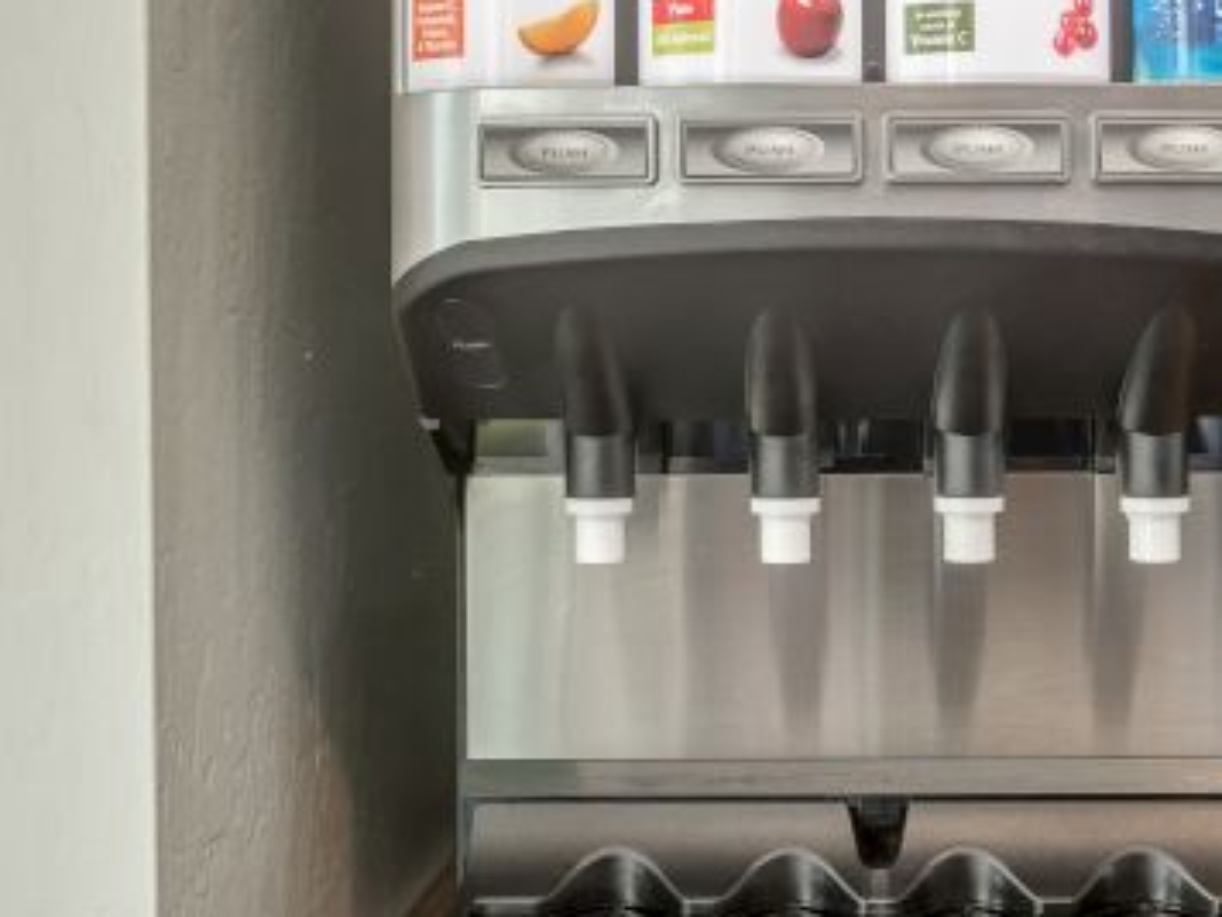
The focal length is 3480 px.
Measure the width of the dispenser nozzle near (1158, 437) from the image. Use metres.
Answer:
I'd put it at 0.03 m.
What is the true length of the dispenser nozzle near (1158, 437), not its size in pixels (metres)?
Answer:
Probably 0.11 m.
